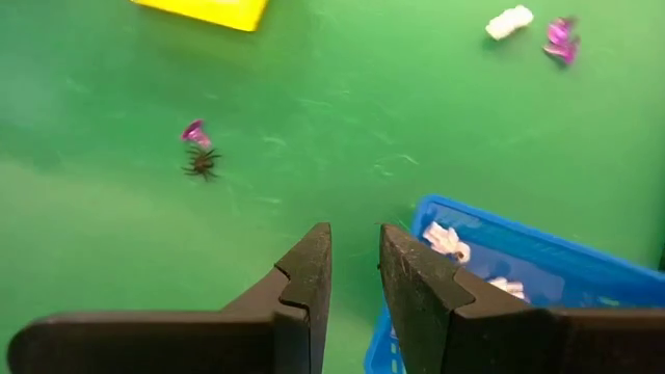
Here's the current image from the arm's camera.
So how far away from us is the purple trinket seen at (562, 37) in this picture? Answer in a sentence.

The camera depth at the purple trinket seen at (562, 37) is 26.6 cm.

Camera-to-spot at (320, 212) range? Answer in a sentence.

The distance between the lens and the spot at (320, 212) is 26.7 cm.

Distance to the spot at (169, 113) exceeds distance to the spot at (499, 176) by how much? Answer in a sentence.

Subtracting the depth of the spot at (499, 176) from that of the spot at (169, 113) gives 3.9 cm.

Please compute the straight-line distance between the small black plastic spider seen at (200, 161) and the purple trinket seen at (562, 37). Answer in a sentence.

From the small black plastic spider seen at (200, 161) to the purple trinket seen at (562, 37) it is 31.1 cm.

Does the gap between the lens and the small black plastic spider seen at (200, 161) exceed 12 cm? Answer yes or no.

Yes.

